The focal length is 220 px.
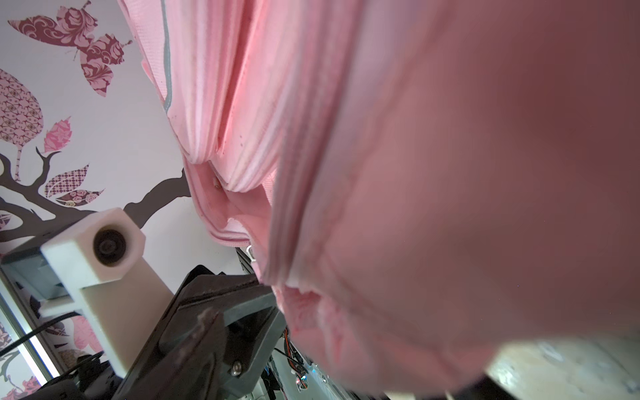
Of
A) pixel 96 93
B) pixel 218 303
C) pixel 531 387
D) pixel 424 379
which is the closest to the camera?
pixel 424 379

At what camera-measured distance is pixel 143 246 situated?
142 millimetres

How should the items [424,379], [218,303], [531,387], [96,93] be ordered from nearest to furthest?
[424,379] → [531,387] → [218,303] → [96,93]

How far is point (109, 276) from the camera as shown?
120 millimetres

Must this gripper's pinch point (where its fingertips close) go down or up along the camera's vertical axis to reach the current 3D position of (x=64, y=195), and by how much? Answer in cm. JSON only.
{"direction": "up", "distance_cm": 4.8}

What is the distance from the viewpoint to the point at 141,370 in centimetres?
12.0

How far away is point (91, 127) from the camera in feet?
1.650

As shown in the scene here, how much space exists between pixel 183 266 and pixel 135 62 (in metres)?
0.488

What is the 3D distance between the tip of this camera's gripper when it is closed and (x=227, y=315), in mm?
63

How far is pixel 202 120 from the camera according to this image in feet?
0.350

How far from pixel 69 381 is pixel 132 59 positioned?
2.060 ft

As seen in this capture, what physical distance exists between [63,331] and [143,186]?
333 millimetres

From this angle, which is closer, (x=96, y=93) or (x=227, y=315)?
(x=227, y=315)

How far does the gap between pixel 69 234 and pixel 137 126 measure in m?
0.555

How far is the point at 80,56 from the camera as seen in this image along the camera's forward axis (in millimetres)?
489

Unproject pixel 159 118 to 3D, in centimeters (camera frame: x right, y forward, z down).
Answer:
(-39.0, 56.5, -18.0)

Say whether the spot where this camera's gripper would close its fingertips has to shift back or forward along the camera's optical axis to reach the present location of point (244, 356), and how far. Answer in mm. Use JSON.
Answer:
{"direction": "forward", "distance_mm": 51}

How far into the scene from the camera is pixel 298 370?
0.400m

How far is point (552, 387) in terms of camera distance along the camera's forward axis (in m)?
0.091

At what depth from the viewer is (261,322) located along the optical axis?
0.148m

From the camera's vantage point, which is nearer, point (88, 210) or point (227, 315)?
point (227, 315)

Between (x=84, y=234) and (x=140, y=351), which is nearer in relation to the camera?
(x=84, y=234)

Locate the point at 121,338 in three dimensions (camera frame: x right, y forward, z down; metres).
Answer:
(-0.112, 0.131, 0.079)

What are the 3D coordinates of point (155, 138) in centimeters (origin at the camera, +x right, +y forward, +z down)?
(-39.8, 56.2, -13.0)

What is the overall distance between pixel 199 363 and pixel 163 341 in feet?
0.227

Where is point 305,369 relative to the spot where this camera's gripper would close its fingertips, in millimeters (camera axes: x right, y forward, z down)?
(-15, 294, 233)

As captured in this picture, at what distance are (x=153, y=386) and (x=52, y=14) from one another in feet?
2.480
